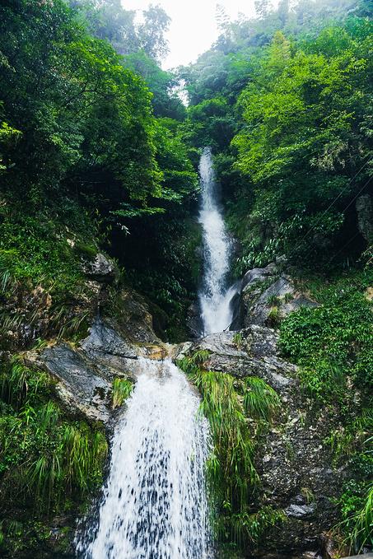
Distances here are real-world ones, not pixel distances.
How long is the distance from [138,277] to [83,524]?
25.1ft

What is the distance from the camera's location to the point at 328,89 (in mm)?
8414

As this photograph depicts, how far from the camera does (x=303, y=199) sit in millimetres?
9273

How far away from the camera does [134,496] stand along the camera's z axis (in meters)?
4.58

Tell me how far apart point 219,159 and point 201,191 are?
75.9 inches

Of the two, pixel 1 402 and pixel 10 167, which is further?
pixel 10 167

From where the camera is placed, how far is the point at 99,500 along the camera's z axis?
4.44 metres

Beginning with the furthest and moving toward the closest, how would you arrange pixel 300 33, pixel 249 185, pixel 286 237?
1. pixel 300 33
2. pixel 249 185
3. pixel 286 237

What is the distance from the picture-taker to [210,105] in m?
19.3

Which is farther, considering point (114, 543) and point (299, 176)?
point (299, 176)

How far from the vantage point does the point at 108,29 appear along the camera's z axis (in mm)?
28578

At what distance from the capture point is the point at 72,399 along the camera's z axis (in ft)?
16.4

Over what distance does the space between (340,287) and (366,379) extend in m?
2.89

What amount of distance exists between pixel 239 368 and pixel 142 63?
22530mm

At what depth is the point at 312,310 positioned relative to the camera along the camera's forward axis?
7.27 metres

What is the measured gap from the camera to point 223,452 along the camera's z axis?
16.2 feet

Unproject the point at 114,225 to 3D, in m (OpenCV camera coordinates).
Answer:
(-2.51, -1.90, 11.02)

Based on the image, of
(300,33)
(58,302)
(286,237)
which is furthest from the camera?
(300,33)

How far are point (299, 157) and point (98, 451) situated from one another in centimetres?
850

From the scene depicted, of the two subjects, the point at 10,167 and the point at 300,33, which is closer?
the point at 10,167

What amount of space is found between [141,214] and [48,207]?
11.3 feet

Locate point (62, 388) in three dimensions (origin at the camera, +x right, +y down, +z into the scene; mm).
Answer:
(-1986, 1747, 5055)

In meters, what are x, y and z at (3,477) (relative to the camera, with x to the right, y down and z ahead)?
(-2.35, 2.54, 4.04)
